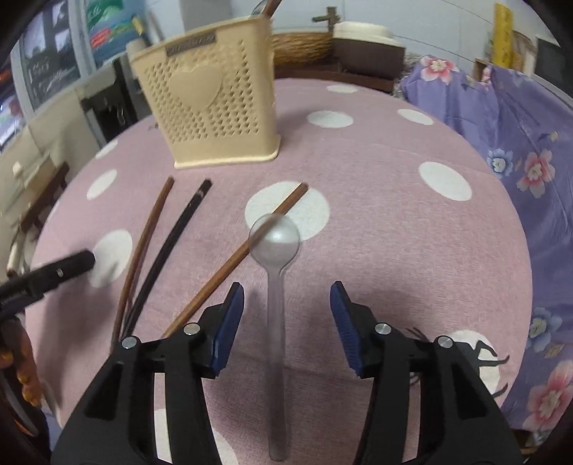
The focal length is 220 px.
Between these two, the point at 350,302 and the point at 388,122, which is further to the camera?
the point at 388,122

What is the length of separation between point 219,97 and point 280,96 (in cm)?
26.4

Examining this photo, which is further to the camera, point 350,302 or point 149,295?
point 149,295

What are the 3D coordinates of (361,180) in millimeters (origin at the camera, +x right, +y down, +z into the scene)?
(73, -51, 203)

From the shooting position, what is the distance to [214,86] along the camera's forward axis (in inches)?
6.42

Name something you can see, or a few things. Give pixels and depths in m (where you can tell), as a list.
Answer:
- metal spoon (274, 243): 0.164 m
- pink dotted tablecloth (376, 222): 0.169 m
- purple floral cloth (519, 142)
- black chopstick (171, 243): 0.168 m
- brown chopstick (243, 250): 0.157 m

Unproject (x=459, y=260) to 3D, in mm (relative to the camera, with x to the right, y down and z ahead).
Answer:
(140, 23, 138)

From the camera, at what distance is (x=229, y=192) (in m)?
0.205

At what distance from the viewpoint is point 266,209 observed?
0.186m

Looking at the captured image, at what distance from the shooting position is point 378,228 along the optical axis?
0.165 meters

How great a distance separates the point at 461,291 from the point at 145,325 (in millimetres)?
233

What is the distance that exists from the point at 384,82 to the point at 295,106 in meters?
0.421

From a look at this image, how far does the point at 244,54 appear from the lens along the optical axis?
0.138 meters

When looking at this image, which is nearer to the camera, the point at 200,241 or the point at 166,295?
the point at 166,295

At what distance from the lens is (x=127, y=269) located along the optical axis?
0.516 ft

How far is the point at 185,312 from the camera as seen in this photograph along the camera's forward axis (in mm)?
129

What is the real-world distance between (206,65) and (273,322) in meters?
0.214

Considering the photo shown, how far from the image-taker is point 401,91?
1.703 feet
